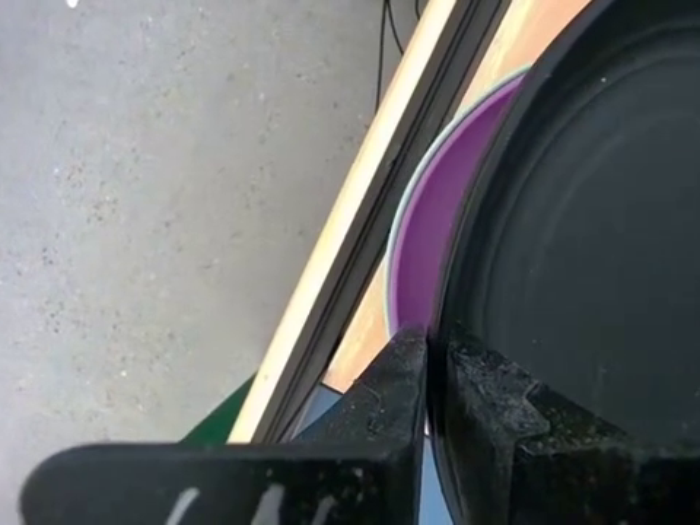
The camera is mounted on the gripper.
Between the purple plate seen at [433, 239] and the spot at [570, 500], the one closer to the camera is the spot at [570, 500].
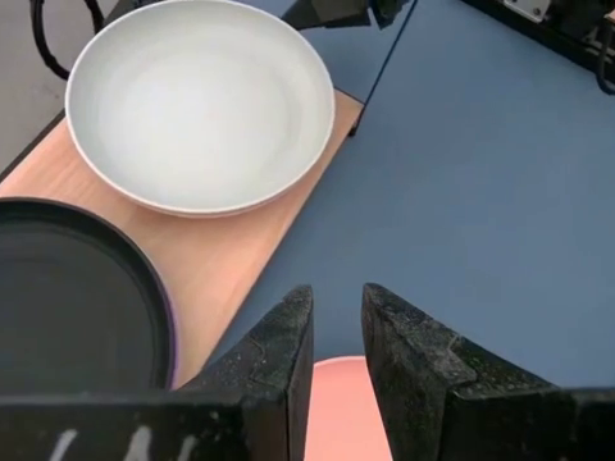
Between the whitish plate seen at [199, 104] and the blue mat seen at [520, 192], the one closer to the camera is the whitish plate.
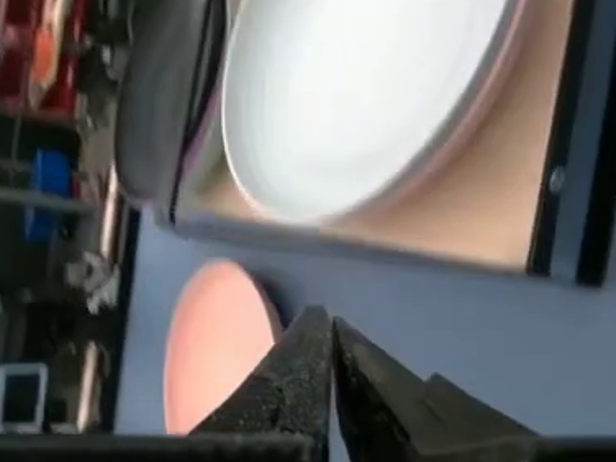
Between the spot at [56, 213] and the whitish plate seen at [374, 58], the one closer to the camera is the whitish plate seen at [374, 58].
